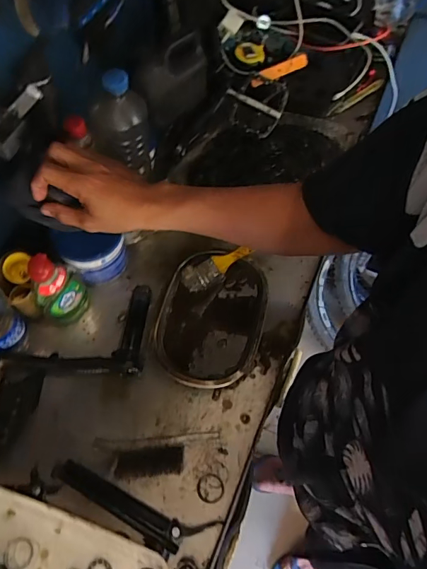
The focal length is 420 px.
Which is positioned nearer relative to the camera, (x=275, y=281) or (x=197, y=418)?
(x=197, y=418)

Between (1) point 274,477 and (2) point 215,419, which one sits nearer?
(2) point 215,419

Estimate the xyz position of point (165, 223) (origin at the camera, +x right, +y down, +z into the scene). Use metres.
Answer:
(-0.058, -0.073, 0.494)

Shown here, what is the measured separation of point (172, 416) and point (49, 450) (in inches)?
6.76

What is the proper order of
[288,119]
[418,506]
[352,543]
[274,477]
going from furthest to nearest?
[274,477] > [288,119] > [352,543] > [418,506]

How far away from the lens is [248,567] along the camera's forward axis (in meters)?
1.202

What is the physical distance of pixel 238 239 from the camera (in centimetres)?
50.5

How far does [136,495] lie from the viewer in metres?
0.539

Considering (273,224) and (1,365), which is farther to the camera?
(1,365)

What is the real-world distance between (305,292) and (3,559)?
530mm

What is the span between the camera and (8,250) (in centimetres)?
56.0

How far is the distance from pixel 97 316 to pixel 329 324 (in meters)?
0.962

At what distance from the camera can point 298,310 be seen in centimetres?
65.9

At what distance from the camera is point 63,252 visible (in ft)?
1.961

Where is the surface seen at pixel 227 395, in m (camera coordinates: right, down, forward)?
(0.019, 0.157, 0.591)

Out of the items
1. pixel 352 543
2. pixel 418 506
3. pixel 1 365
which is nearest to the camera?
pixel 418 506

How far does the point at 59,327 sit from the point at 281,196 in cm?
39.3

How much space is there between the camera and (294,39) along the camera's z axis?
0.813m

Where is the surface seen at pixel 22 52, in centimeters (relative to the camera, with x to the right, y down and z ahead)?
(-22.5, -27.3, 47.9)

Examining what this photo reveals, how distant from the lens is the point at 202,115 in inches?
29.02

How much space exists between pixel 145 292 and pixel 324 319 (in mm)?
932

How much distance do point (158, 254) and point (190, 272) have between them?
8.1 centimetres

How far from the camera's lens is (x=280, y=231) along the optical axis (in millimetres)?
490
